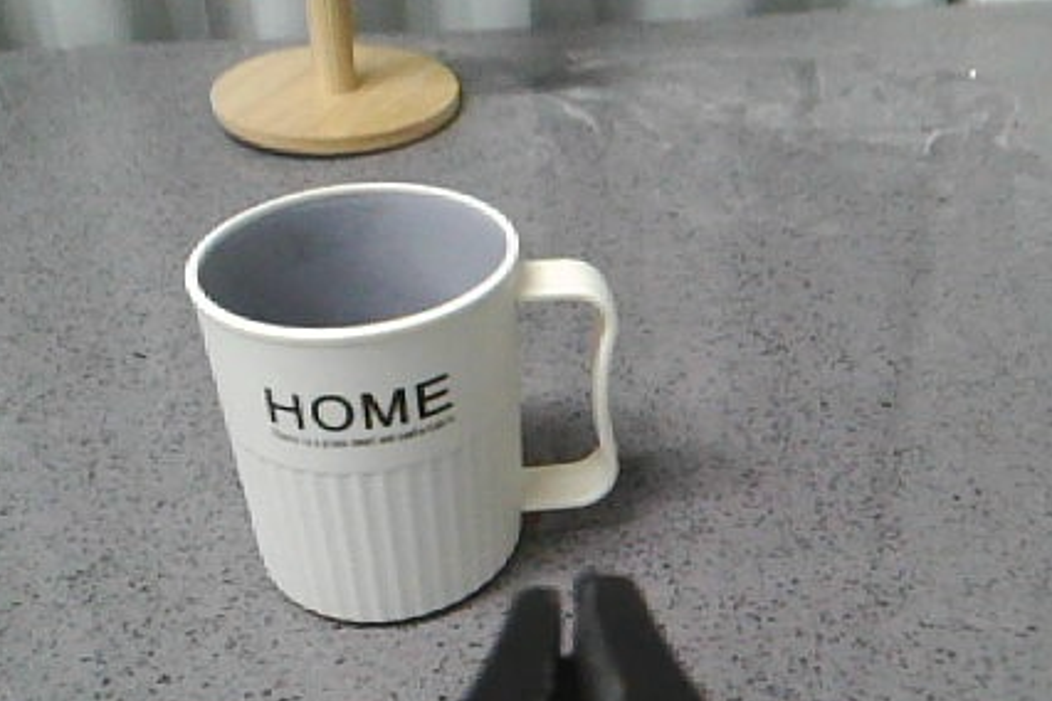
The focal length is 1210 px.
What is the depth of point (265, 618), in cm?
33.6
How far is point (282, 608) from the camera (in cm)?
33.9
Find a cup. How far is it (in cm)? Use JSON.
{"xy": [361, 398], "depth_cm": 28.8}
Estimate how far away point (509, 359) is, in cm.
31.6
